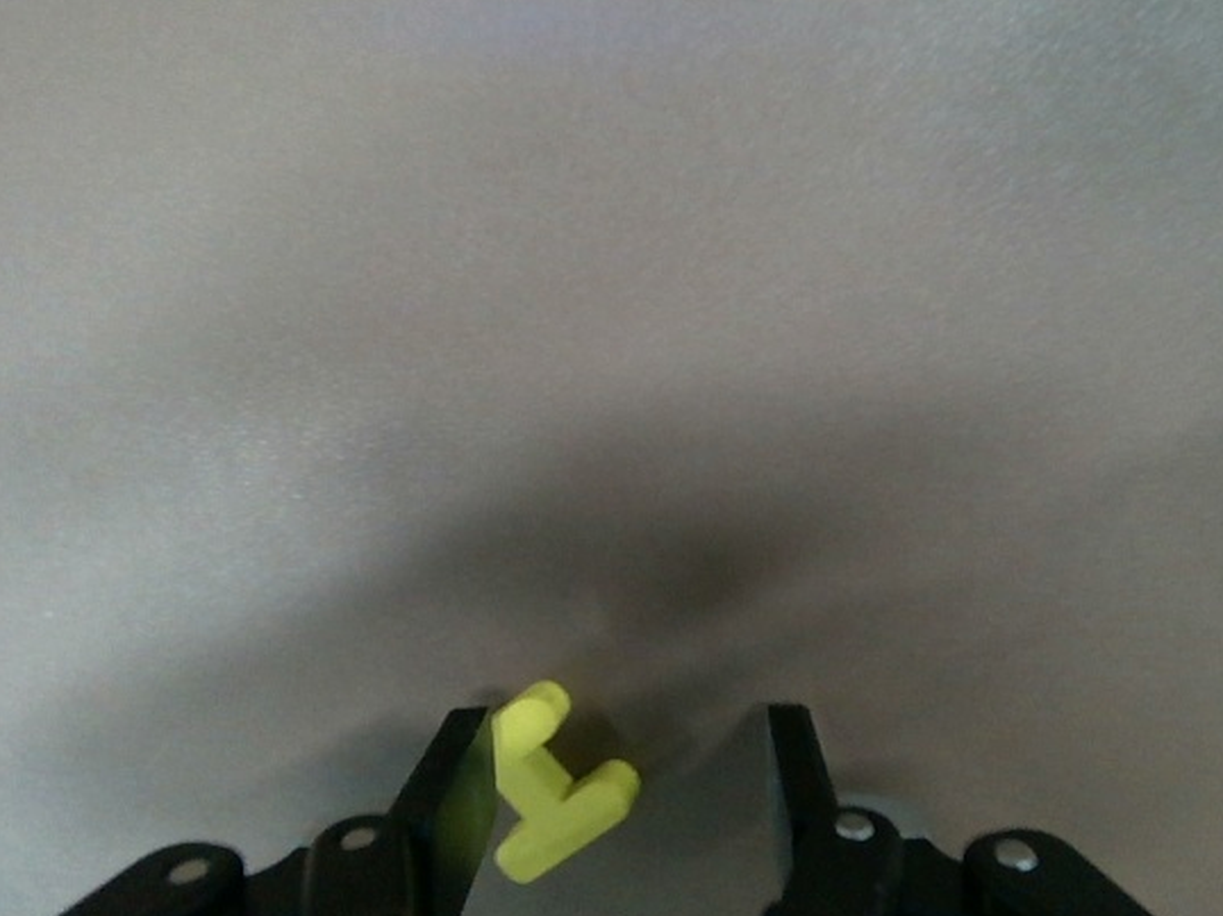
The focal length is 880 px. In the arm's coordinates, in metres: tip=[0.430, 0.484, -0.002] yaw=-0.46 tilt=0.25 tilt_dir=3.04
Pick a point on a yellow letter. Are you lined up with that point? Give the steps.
Yellow letter: at (546, 780)
Where the gripper would land: (634, 734)
Offset right in the picture ≈ -0.014 m
Offset up in the picture ≈ -0.005 m
Picture right, in the arm's axes = (cos(yaw), sin(yaw)) = (cos(-0.46), sin(-0.46)) = (0.896, -0.444)
Picture up, in the arm's axes = (-sin(yaw), cos(yaw)) = (0.444, 0.896)
Move = offset right × picture right + offset up × picture up = -0.014 × (0.896, -0.444) + (-0.005) × (0.444, 0.896) = (-0.015, 0.002) m
Goal = tip + move = (0.430, 0.484) + (-0.015, 0.002) = (0.415, 0.486) m
Length of the move = √((-0.015)² + 0.002²) = 0.015 m
Lined up (within 0.02 m)? 0.015 < 0.02, so yes
